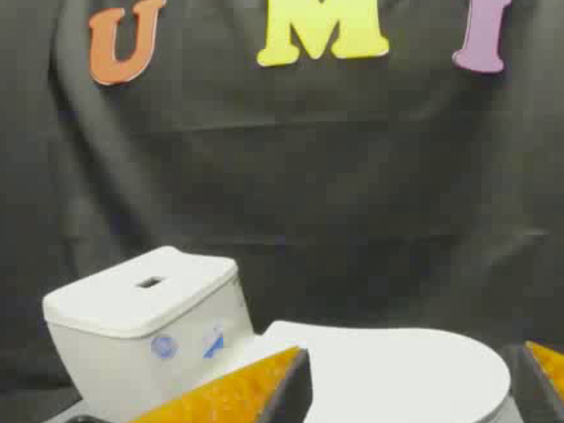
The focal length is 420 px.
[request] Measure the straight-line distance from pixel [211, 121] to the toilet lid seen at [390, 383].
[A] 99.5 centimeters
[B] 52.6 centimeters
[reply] A
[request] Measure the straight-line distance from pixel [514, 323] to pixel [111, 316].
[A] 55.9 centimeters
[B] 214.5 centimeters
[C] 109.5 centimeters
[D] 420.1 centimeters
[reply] C
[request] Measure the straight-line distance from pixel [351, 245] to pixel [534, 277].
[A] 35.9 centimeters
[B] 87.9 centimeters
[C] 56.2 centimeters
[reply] C
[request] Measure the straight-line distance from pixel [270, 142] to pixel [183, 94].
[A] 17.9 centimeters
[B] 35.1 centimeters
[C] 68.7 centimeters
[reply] B
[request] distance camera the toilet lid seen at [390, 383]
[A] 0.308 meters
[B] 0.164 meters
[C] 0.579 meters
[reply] C
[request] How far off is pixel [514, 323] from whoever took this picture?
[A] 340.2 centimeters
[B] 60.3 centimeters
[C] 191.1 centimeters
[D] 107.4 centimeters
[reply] D
